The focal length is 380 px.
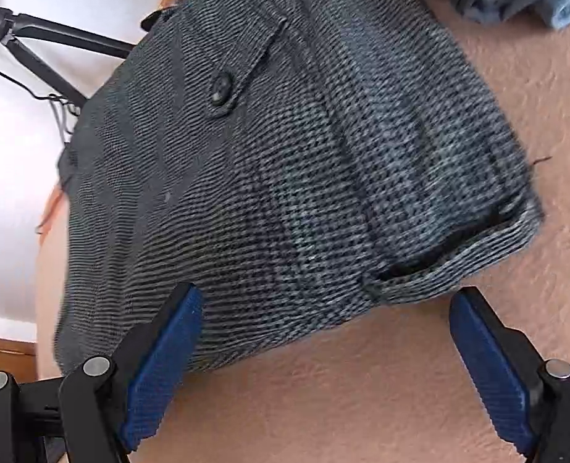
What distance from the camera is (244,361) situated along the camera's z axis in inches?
6.75

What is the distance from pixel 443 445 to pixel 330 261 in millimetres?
71

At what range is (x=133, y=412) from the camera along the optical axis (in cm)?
7.1

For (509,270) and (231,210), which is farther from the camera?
(231,210)

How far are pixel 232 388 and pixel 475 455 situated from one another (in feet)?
0.377

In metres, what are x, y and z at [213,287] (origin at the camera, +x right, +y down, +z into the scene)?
(-0.027, 0.021, 0.142)

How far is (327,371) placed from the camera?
138 mm

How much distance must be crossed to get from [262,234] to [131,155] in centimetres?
15.5

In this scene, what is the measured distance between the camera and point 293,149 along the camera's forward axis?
0.121 m

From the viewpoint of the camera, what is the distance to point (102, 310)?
221 mm

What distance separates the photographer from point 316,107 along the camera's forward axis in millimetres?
117

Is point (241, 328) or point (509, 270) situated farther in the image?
point (241, 328)

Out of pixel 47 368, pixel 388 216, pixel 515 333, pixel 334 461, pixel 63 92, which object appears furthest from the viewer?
pixel 47 368

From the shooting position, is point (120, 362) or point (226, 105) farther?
point (226, 105)

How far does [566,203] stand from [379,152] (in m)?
0.058

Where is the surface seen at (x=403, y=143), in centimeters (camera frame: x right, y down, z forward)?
(3.3, -2.4, 10.1)

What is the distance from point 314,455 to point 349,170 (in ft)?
0.361

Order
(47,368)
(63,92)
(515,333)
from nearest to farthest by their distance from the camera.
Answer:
(515,333) < (63,92) < (47,368)

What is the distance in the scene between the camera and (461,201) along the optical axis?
0.096m

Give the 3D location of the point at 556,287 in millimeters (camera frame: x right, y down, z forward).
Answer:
(75, 18, 87)

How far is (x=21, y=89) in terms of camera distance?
1.327 feet

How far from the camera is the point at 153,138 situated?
0.221 m

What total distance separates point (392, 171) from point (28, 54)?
1.156 ft
